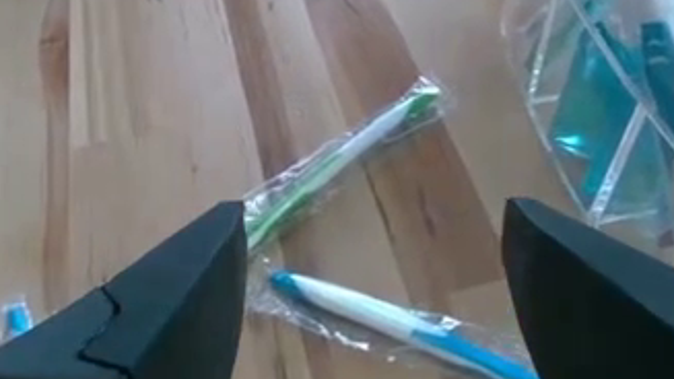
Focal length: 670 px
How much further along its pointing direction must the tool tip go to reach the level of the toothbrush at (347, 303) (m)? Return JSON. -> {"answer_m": 0.117}
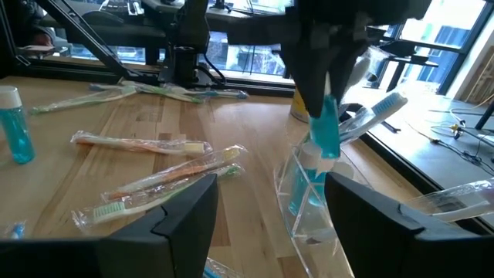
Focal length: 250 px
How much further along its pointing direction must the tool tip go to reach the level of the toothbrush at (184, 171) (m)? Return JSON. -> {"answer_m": 0.203}
